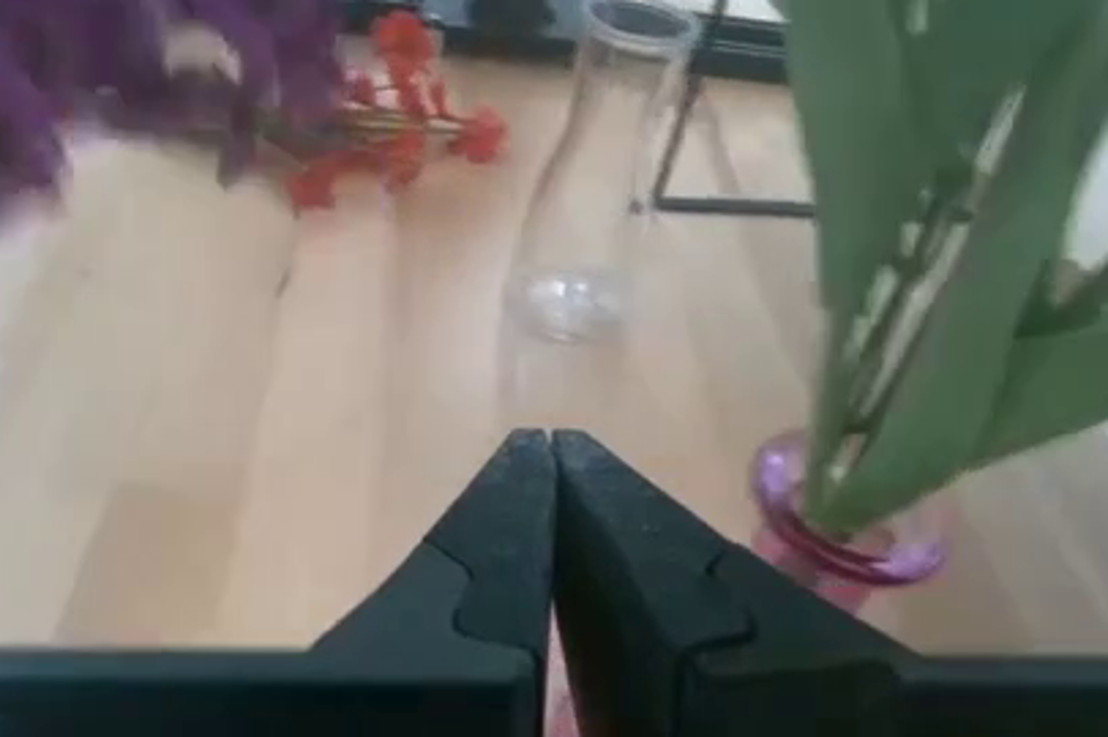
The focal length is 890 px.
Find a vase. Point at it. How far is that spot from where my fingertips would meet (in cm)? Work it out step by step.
Where the fingertips would meet: at (548, 479), depth ≈ 10.9 cm
Vase: at (566, 296), depth ≈ 43.1 cm
Ahead = object depth − fingertip depth = 43.1 − 10.9 = 32.2 cm
Right of the fingertips ≈ 4.0 cm
Down from the fingertips ≈ -3.4 cm
Total distance = √(ahead² + right² + down²) = √(32.2² + 4.0² + (-3.4)²) = 32.6 cm
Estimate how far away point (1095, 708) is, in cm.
3.4
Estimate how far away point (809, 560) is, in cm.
15.9
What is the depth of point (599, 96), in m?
0.354
